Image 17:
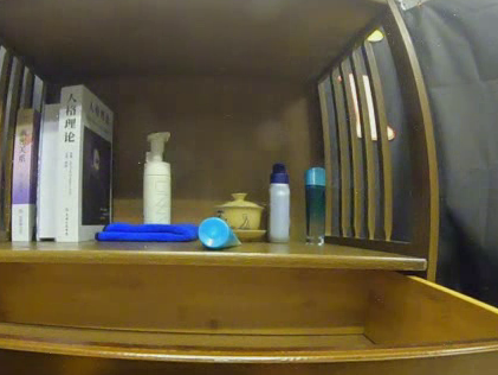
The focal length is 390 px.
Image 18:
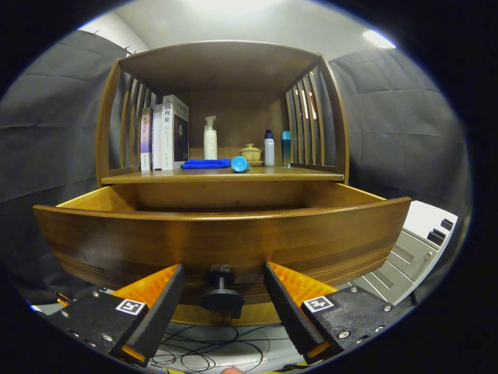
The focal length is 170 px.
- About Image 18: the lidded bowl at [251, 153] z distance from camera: 542 mm.
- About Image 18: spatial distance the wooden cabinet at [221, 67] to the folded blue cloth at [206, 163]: 373 mm.
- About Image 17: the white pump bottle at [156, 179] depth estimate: 619 mm.
